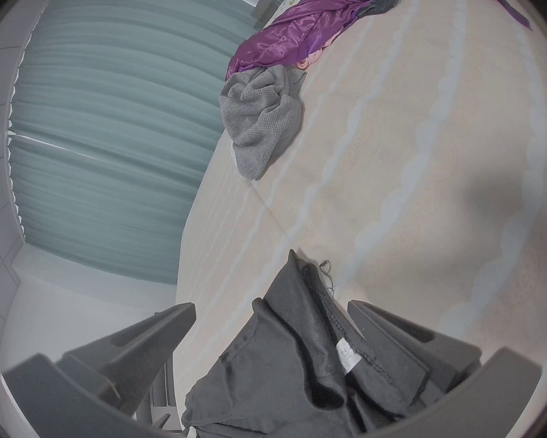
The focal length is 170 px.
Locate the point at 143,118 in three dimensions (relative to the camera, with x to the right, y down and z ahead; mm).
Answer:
(-1019, -799, 986)

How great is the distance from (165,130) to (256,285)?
1.484 meters

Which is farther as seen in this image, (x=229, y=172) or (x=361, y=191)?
(x=229, y=172)

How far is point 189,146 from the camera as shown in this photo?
1.270 metres

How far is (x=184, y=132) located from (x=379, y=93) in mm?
1474

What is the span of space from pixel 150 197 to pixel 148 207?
0.393 ft

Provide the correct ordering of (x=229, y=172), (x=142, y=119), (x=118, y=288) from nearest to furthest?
(x=229, y=172), (x=142, y=119), (x=118, y=288)

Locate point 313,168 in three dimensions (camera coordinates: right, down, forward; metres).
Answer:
(0.045, -0.058, 0.184)

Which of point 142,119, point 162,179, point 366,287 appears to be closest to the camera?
point 366,287

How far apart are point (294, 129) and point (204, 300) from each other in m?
0.425

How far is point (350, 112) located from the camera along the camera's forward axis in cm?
15.4

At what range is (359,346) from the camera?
8.8 centimetres

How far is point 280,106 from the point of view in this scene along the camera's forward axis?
0.694ft

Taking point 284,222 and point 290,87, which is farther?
point 290,87

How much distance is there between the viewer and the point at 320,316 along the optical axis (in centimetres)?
11.7

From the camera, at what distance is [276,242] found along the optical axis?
205 millimetres

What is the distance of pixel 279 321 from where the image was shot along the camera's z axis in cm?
14.5

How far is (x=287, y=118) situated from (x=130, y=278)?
2893mm

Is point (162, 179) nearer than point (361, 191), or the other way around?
point (361, 191)

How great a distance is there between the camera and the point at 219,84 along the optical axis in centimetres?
105.4

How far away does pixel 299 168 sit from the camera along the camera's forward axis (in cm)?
20.5

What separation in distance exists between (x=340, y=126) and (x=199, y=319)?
49.9 centimetres

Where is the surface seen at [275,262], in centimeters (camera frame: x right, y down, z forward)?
(0.2, 5.2, 19.6)
